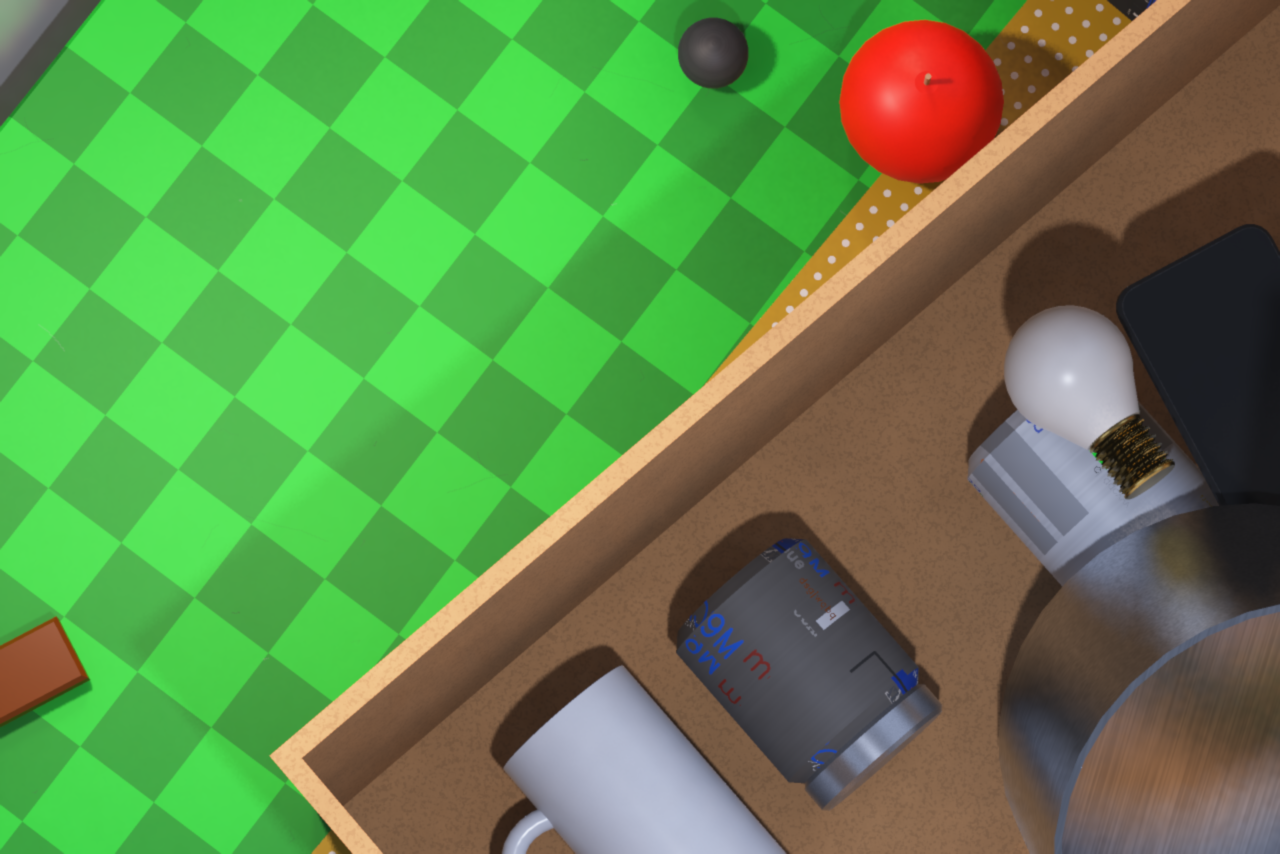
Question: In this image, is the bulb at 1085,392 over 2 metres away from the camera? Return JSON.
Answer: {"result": false}

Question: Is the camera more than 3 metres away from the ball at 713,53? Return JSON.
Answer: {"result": false}

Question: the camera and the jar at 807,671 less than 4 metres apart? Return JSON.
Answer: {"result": true}

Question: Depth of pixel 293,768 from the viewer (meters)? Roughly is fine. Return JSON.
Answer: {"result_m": 1.6}

